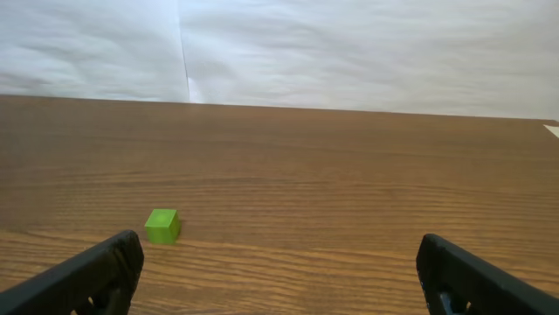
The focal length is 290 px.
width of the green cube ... 3.6 centimeters
